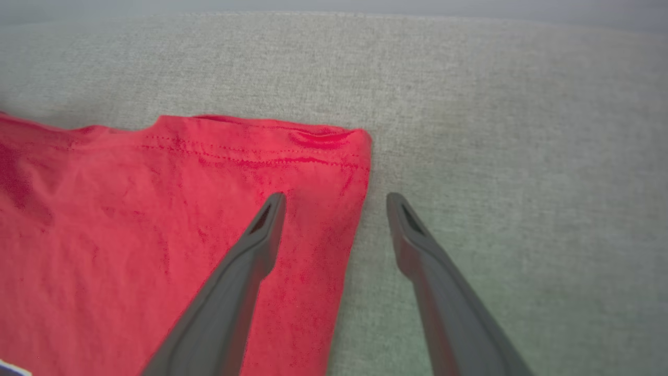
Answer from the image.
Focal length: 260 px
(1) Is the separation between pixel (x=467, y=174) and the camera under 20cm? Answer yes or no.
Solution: Yes
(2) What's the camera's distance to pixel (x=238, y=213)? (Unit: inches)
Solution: Approx. 5.3in
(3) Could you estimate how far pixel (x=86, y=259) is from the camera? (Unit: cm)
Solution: Approx. 13.7cm
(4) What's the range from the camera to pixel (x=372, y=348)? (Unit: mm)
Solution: Approx. 117mm
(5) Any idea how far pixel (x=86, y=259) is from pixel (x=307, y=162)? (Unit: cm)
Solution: Approx. 13.5cm
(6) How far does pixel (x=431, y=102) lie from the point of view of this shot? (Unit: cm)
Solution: Approx. 14.7cm
